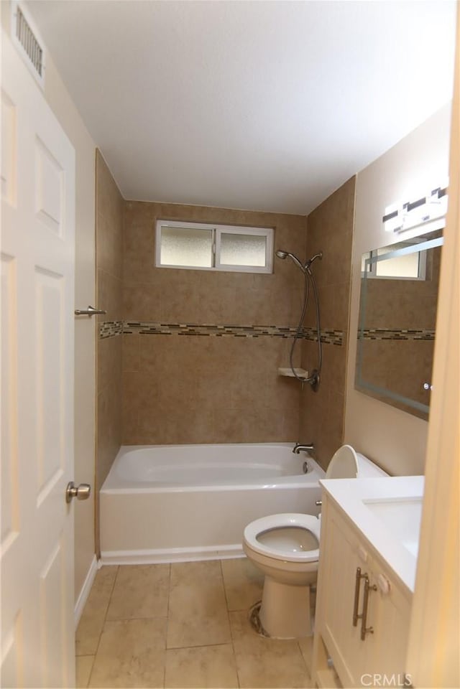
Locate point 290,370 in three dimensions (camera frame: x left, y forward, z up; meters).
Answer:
(-0.52, 2.99, -0.22)

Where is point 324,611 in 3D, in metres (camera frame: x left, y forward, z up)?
(-0.37, 1.36, -1.04)

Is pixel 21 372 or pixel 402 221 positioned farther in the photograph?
pixel 402 221

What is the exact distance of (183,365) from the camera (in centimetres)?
298

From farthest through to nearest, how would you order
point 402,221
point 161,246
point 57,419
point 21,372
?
point 161,246 → point 402,221 → point 57,419 → point 21,372

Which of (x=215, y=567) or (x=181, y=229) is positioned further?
(x=181, y=229)

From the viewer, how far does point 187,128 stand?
1.73 metres

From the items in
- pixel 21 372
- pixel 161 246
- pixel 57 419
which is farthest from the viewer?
pixel 161 246

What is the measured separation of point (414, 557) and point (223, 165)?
6.91 feet

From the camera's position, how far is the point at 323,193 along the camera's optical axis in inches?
99.3

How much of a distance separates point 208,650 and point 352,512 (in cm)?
105

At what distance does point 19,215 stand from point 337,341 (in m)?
2.03

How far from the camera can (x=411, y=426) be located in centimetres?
164

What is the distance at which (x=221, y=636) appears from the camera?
5.46ft

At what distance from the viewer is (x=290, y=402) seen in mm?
3133

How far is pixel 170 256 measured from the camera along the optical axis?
300cm

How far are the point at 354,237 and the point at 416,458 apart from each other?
131 cm

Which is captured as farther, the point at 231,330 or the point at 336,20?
the point at 231,330

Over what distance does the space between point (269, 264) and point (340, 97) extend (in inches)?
65.8

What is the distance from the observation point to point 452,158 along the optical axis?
538 millimetres

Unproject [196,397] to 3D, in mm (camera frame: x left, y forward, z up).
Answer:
(287, 3018, -454)

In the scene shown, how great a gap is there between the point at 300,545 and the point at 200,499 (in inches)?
26.8

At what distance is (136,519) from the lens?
2.19 meters
